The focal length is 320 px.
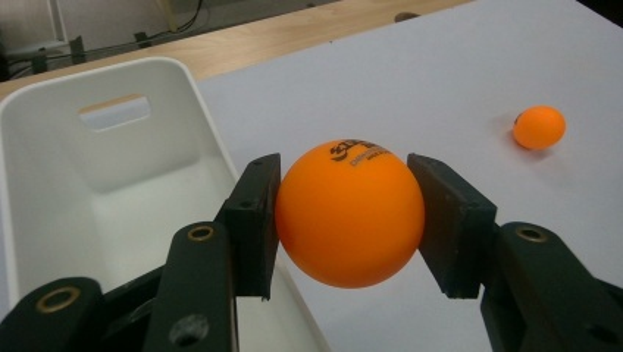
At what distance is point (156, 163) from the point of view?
24.9cm

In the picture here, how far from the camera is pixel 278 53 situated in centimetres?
39.3

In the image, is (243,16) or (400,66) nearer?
(400,66)

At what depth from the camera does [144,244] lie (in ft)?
0.751

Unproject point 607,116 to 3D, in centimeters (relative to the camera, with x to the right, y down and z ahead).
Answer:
(31.9, -6.4, 34.2)

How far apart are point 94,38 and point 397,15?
5.006 ft

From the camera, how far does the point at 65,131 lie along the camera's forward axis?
19.9 centimetres

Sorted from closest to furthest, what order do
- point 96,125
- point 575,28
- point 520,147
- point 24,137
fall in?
point 24,137 < point 96,125 < point 520,147 < point 575,28

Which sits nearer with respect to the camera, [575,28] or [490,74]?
[490,74]

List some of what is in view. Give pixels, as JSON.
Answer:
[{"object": "orange ball", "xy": [350, 213]}]

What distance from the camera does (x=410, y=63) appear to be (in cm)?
36.6

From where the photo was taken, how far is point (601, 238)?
26.2 centimetres

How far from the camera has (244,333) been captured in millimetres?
207

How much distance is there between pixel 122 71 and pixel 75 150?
6.7 centimetres

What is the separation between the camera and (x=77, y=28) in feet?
4.785

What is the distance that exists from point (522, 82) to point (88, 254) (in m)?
0.447

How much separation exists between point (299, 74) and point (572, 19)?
1.326 ft

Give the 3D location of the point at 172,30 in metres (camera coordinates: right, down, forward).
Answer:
(-0.647, -0.682, 1.475)
